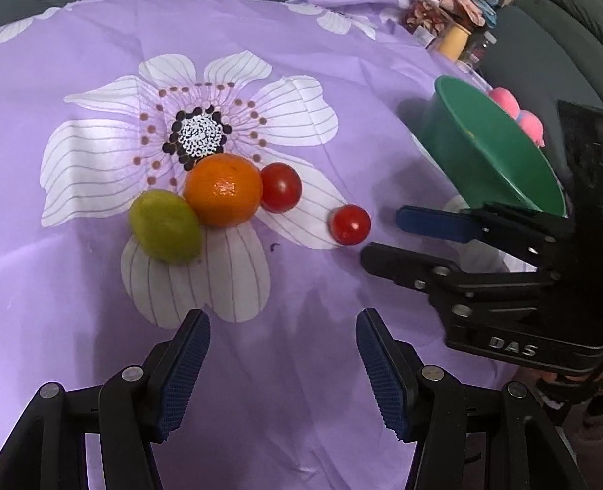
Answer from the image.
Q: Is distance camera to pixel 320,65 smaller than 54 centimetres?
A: yes
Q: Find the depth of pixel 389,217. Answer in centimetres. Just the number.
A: 22.8
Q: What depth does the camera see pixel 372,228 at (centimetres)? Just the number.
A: 22.3
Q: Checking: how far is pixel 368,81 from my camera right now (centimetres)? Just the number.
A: 33.3
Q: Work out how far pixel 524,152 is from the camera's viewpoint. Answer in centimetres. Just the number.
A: 31.4
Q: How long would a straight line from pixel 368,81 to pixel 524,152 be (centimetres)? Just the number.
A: 23.1
